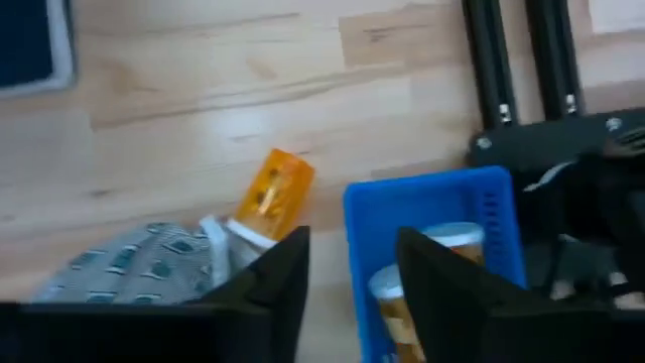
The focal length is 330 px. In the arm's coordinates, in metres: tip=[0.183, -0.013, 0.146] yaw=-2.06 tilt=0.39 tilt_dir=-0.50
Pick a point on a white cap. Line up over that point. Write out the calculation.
White cap: pixel (386, 287)
Going straight down, the gripper lands at: (335, 210)
Offset right in the image ≈ 0.033 m
Offset up in the image ≈ -0.048 m
Image right, in the arm's axes = (cos(yaw), sin(yaw)) = (cos(-2.06), sin(-2.06)) = (-0.470, -0.883)
Image up, in the arm's axes = (-sin(yaw), cos(yaw)) = (0.883, -0.470)
Move = offset right * image right + offset up * image up = 0.033 * (-0.470, -0.883) + (-0.048) * (0.883, -0.470) = (-0.058, -0.007) m
New position = tip + move = (0.183, -0.013) + (-0.058, -0.007) = (0.125, -0.020) m
Distance to move = sqrt((-0.058)^2 + (-0.007)^2) = 0.058 m
Lined up to begin with (within 0.02 m)? 0.058 >= 0.02, so no
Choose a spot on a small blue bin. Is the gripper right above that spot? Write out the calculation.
Small blue bin: pixel (462, 196)
Going straight down, the gripper lands at: (335, 210)
Offset right in the image ≈ 0.105 m
Offset up in the image ≈ 0.013 m
Image right, in the arm's axes = (cos(yaw), sin(yaw)) = (cos(-2.06), sin(-2.06)) = (-0.470, -0.883)
Image up, in the arm's axes = (-sin(yaw), cos(yaw)) = (0.883, -0.470)
Move = offset right * image right + offset up * image up = 0.105 * (-0.470, -0.883) + 0.013 * (0.883, -0.470) = (-0.038, -0.099) m
New position = tip + move = (0.183, -0.013) + (-0.038, -0.099) = (0.145, -0.112) m
Distance to move = sqrt((-0.038)^2 + (-0.099)^2) = 0.106 m
Lined up (within 0.02 m)? 0.106 >= 0.02, so no
